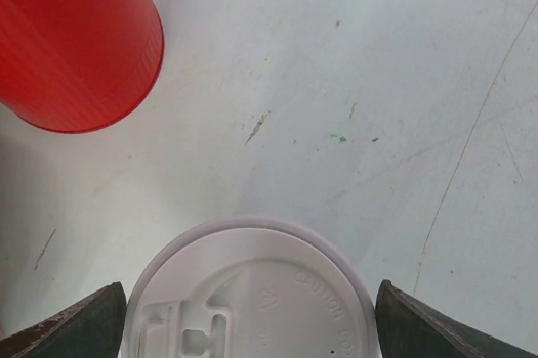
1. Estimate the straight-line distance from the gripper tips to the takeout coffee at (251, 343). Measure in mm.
About 16 millimetres straight-line.
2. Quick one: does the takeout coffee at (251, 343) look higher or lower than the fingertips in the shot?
In the shot, the takeout coffee at (251, 343) appears lower than the fingertips.
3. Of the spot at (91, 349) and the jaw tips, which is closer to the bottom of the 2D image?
The spot at (91, 349) is nearer the bottom of the 2D image than the jaw tips.
